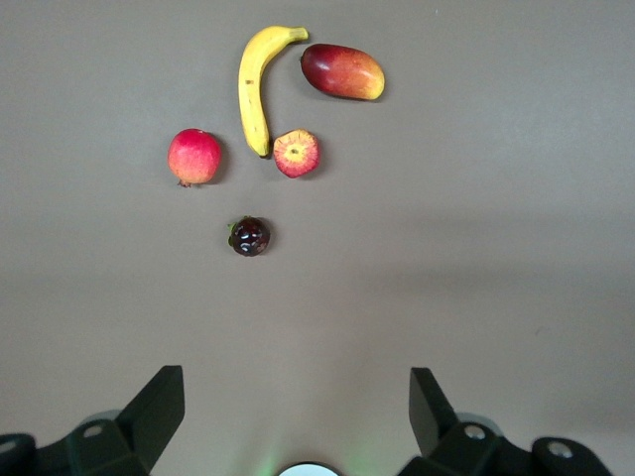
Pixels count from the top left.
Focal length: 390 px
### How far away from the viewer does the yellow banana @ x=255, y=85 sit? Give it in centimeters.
54.9 cm.

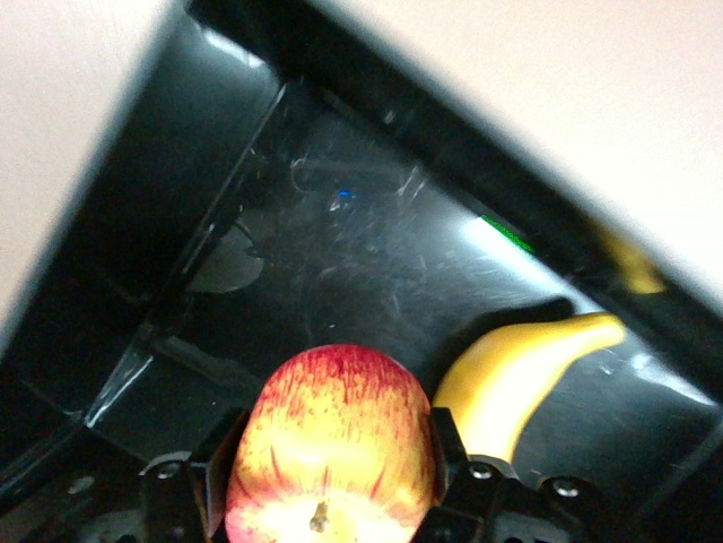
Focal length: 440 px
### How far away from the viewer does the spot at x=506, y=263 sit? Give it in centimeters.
22.2 cm.

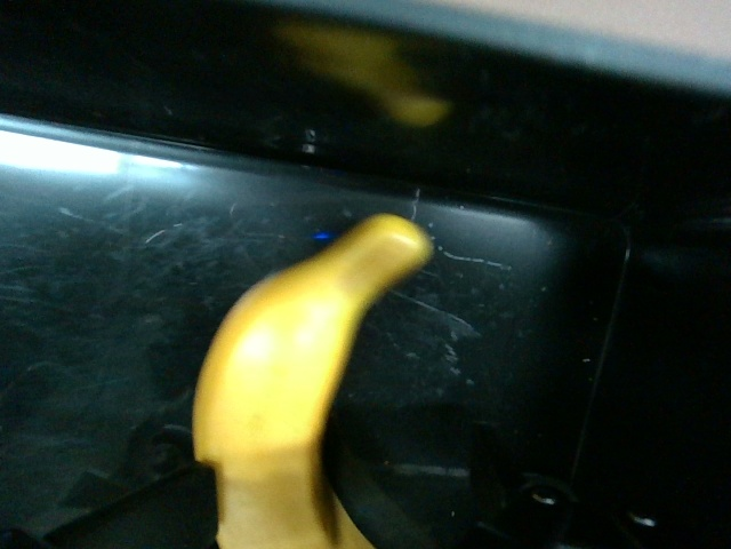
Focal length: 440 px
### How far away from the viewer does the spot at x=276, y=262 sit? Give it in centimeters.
14.6 cm.

